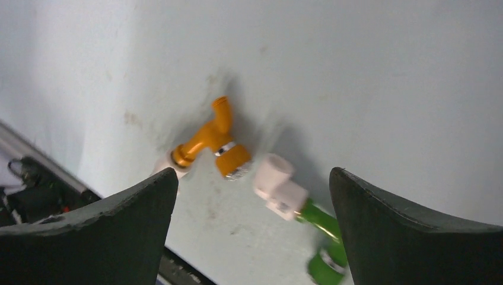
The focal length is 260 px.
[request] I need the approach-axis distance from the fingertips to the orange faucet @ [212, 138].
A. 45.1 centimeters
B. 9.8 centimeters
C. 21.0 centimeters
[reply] B.
